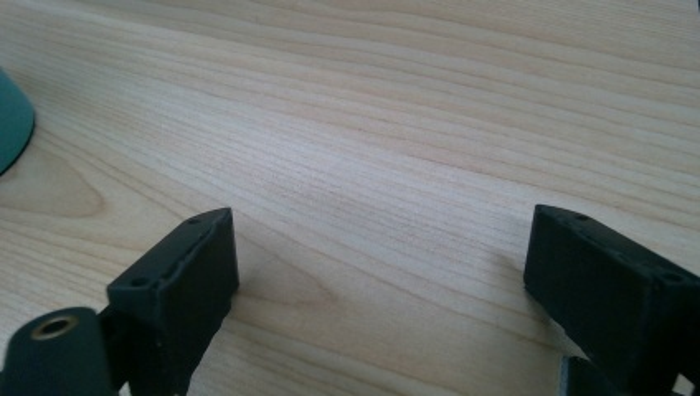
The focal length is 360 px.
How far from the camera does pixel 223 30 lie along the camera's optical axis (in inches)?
6.79

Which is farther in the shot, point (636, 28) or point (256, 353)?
point (636, 28)

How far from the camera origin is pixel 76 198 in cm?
13.0

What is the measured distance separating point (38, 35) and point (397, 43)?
0.173 metres

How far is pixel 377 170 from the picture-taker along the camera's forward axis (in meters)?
0.136

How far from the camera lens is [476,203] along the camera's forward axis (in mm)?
130

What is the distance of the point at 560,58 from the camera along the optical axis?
161mm

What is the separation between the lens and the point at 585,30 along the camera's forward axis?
17.0 centimetres

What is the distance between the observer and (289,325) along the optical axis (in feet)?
0.361

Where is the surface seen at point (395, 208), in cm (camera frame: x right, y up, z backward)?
(1.6, -0.4, -12.8)

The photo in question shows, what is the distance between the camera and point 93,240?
12.3 centimetres

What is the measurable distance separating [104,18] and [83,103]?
5.6cm

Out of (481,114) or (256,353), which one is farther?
(481,114)

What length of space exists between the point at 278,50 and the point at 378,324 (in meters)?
0.127

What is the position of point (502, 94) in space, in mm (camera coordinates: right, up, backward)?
(65, 44, -153)

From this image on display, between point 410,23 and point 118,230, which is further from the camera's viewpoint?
point 410,23

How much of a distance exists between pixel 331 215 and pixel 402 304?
0.039 meters
